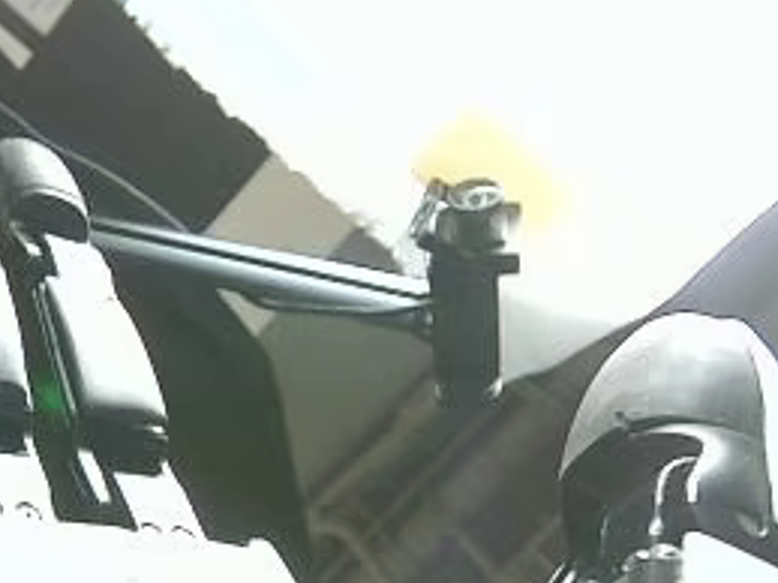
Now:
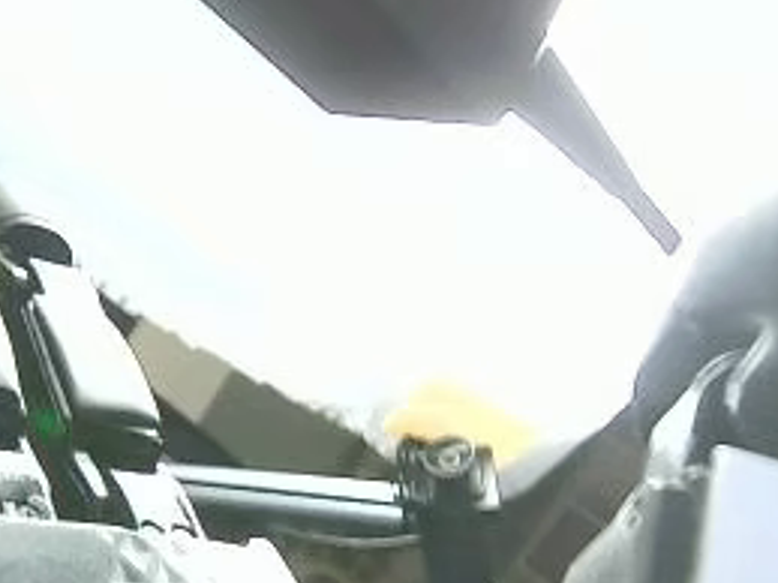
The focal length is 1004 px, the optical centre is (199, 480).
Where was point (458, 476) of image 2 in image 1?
[481, 214]
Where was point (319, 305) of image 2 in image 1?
[370, 91]
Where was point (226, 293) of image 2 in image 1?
[275, 55]
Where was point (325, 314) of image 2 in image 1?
[374, 103]
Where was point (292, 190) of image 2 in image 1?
out of view
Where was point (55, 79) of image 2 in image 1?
out of view
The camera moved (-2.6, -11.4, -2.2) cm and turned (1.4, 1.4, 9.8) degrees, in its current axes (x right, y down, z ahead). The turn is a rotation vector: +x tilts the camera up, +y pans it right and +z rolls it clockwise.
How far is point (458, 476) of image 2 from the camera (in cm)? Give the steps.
Same point in image 1: (481, 214)
Lens distortion: small
Corrected for the turn = (481, 214) rotated by (-1.4, -1.4, -9.8) degrees = (407, 200)
Disparity in y = 200 - 476 = -276 px
Pixels from centre = 200 - 480 = -280 px
Depth = (focal length * move down - pixels from centre * move ahead) / disparity = (1004 * (-11.4) - (-280) * (-2.2)) / (-276) = (-11445.6 - 616) / (-276) = -12061.6 / (-276) = 43.7 cm
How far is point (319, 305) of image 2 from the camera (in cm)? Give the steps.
Same point in image 1: (370, 91)
Lens distortion: small
Corrected for the turn = (370, 91) rotated by (-1.4, -1.4, -9.8) degrees = (278, 99)
Disparity in y = 99 - 305 = -206 px
Pixels from centre = 99 - 480 = -381 px
Depth = (focal length * move down - pixels from centre * move ahead) / disparity = (1004 * (-11.4) - (-381) * (-2.2)) / (-206) = (-11445.6 - 838.2) / (-206) = -12283.8 / (-206) = 59.6 cm
